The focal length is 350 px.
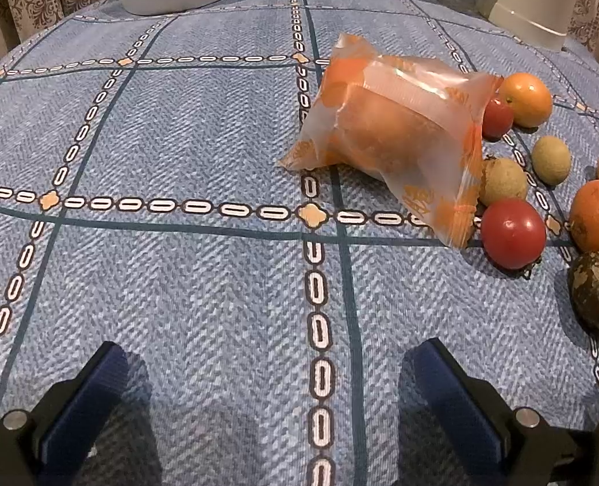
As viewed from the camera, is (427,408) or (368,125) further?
(368,125)

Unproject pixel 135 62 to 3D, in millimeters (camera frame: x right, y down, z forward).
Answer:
(-115, -130, 210)

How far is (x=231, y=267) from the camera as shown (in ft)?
0.418

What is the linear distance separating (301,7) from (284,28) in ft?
0.213

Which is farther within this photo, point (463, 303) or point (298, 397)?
point (463, 303)

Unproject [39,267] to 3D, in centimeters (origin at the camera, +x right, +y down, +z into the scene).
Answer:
(-10.9, 1.0, 11.9)

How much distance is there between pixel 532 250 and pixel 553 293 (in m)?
0.032

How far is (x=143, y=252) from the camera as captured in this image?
0.129m

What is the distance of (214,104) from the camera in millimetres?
184

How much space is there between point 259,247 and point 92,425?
0.086 metres

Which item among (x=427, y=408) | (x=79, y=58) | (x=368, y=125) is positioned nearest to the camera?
(x=427, y=408)

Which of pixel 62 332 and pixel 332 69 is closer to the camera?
pixel 62 332

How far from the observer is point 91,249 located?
0.128 m

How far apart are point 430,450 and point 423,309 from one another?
5.0 centimetres

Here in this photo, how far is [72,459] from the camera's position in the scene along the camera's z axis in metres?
0.061

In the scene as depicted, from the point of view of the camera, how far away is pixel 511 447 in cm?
6.0

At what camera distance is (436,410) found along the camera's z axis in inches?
3.54

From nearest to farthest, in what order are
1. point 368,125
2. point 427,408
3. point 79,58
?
point 427,408
point 368,125
point 79,58

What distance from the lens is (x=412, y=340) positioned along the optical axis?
0.376ft

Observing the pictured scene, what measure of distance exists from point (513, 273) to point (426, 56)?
0.606 feet

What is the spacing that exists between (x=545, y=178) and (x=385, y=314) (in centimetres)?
13.0

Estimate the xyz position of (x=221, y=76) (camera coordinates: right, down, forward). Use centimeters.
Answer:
(-4.8, -10.5, 20.0)

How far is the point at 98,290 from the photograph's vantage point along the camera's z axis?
0.387 ft
